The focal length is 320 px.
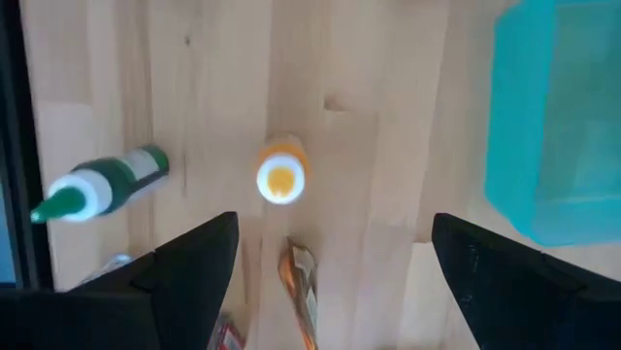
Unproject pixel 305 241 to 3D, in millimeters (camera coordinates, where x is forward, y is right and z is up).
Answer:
(289, -3, -63)

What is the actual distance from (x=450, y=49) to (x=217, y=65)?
190 mm

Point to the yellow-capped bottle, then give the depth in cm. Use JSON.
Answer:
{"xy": [281, 177], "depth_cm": 17.2}

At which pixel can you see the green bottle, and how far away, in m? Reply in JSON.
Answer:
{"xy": [107, 185], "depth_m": 0.185}

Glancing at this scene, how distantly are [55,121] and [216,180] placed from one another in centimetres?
13.8

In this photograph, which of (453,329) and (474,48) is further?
(453,329)

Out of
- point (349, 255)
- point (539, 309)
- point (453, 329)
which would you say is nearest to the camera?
point (539, 309)

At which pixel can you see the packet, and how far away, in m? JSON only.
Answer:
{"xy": [299, 287], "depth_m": 0.212}

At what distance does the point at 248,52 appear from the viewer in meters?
0.25

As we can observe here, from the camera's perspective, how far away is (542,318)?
2.50 inches

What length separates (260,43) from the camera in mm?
249

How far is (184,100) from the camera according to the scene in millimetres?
257

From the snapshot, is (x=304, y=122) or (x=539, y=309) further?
(x=304, y=122)

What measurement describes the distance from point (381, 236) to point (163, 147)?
0.21m

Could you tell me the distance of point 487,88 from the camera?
0.27 m

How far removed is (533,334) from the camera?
6.6 cm

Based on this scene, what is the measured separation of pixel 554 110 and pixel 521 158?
8.4 cm

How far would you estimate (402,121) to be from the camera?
26.8cm

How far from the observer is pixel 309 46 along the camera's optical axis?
0.25 metres

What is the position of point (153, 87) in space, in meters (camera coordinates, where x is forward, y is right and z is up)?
(0.253, -0.125, 0.069)
